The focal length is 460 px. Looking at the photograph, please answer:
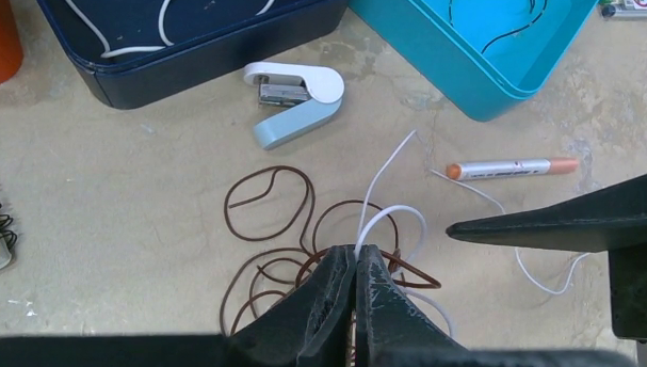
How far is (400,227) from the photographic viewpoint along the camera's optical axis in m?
0.33

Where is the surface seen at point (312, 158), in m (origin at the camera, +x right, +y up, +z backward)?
(-0.007, 0.018, -0.328)

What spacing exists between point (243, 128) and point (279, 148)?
0.03 m

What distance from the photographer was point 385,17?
1.114ft

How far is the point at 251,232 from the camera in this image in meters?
0.31

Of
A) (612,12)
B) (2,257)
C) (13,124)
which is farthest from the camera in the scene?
(612,12)

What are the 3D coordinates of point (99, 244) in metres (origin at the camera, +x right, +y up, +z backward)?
(-0.132, -0.036, -0.290)

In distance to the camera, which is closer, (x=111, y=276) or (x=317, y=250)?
(x=111, y=276)

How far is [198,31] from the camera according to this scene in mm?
326

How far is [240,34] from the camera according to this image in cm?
28.1

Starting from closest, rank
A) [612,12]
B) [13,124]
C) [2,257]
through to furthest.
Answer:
[2,257], [13,124], [612,12]

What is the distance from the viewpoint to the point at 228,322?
296 mm

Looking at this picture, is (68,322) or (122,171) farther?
(122,171)

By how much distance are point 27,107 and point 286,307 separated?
274 mm

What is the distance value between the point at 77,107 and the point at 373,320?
0.920 feet

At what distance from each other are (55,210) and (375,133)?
0.21 metres

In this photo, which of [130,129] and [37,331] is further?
[130,129]

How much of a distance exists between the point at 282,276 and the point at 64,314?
0.12 meters

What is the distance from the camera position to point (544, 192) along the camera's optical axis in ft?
1.20

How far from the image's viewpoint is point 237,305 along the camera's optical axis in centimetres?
29.9

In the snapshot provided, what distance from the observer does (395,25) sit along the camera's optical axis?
1.109 ft

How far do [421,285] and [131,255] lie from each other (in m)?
0.19

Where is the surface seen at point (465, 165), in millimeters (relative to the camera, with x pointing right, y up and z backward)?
(109, 13, -341)
